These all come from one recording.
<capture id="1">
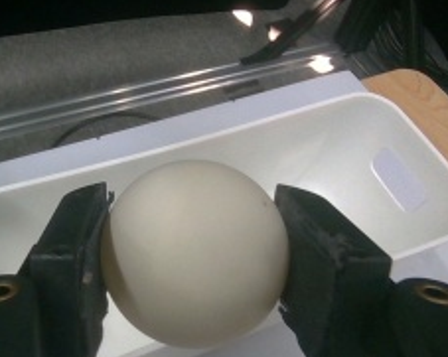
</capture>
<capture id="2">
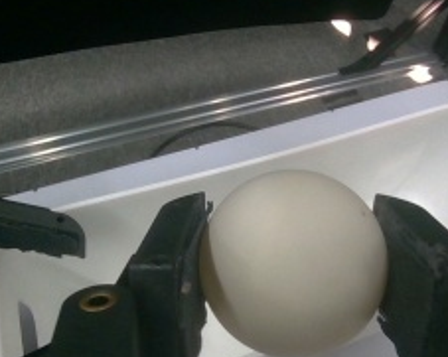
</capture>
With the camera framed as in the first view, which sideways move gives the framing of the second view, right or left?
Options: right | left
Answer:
left
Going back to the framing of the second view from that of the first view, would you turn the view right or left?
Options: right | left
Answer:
left
